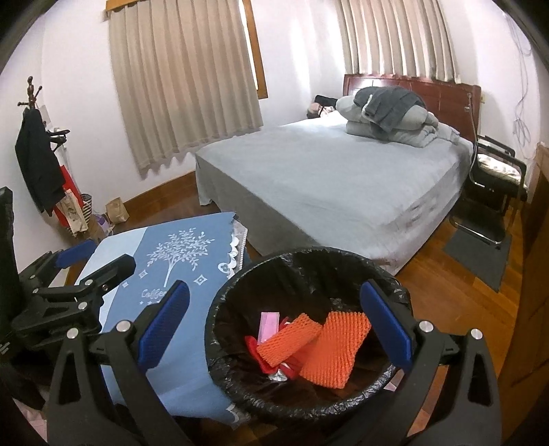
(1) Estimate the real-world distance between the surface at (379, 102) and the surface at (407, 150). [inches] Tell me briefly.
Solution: Taking depth into account, the surface at (379, 102) and the surface at (407, 150) are 14.1 in apart.
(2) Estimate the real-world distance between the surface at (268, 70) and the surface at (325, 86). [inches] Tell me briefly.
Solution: Taking depth into account, the surface at (268, 70) and the surface at (325, 86) are 36.3 in apart.
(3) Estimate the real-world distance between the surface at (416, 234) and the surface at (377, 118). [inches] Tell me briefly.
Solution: Taking depth into account, the surface at (416, 234) and the surface at (377, 118) are 31.9 in apart.
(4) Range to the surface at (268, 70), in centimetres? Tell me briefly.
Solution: In this image, the depth of the surface at (268, 70) is roughly 215.1 cm.
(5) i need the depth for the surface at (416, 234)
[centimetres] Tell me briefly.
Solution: In camera coordinates, the surface at (416, 234) has a depth of 75.9 cm.
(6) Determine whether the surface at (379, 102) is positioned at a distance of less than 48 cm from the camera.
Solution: No.
